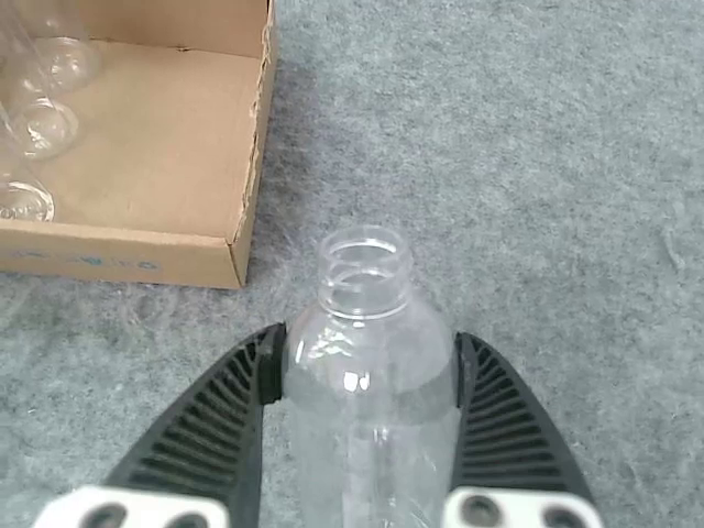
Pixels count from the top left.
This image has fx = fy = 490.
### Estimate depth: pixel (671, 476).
25 centimetres, roughly.

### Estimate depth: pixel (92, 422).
23 centimetres, roughly.

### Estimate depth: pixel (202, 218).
29 centimetres, roughly.

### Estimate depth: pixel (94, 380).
24 centimetres, roughly.

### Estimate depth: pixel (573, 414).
26 centimetres, roughly.

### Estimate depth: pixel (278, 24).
37 centimetres, roughly.

